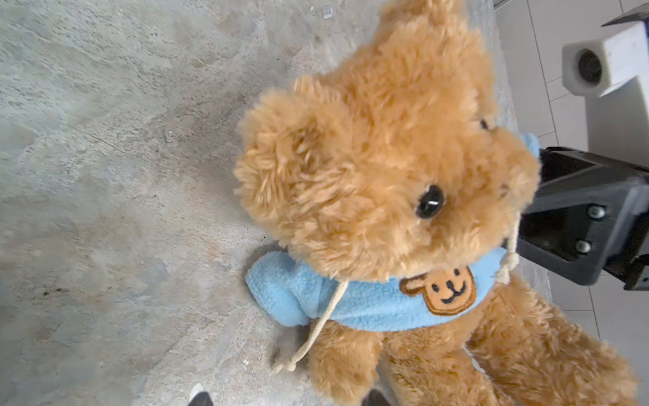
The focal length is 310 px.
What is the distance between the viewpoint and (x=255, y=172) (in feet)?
0.398

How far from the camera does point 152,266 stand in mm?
154

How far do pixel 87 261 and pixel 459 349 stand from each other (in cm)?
21.6

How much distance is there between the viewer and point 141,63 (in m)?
0.175

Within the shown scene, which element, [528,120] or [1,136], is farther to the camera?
[528,120]

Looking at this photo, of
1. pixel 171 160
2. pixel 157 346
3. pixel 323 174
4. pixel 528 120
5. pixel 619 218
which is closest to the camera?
pixel 323 174

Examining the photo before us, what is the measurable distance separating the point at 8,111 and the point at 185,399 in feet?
0.506

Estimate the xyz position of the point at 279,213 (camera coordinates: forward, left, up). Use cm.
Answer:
(12.4, 1.9, -0.4)

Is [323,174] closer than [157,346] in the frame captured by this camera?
Yes

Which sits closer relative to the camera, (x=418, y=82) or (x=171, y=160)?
(x=418, y=82)

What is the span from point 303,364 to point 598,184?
20.1 centimetres

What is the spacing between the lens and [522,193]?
13.5 cm

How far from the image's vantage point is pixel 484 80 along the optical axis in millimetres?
133

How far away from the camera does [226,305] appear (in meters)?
0.179

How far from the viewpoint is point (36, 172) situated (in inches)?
5.06

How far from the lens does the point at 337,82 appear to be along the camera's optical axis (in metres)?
0.126

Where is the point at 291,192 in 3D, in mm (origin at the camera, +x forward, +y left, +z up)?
(121, 14, 3)

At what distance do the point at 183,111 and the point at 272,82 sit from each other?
81 millimetres

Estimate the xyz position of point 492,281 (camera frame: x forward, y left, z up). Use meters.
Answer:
(0.183, -0.092, -0.042)

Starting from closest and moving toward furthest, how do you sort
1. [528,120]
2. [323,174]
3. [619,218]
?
1. [323,174]
2. [619,218]
3. [528,120]

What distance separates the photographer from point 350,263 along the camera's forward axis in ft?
0.414

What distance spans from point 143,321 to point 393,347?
15.1 cm
